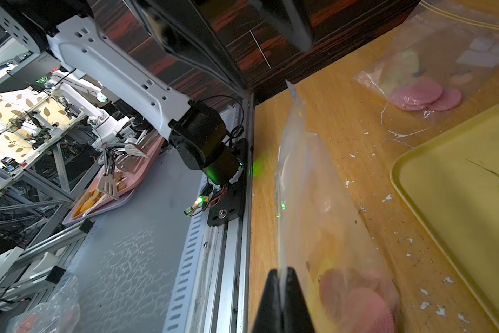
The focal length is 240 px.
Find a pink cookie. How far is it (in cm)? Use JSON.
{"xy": [449, 100], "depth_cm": 33.4}
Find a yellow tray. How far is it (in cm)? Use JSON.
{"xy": [467, 184], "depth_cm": 24.9}
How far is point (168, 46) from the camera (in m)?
0.156
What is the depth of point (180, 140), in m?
0.373
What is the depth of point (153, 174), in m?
0.678
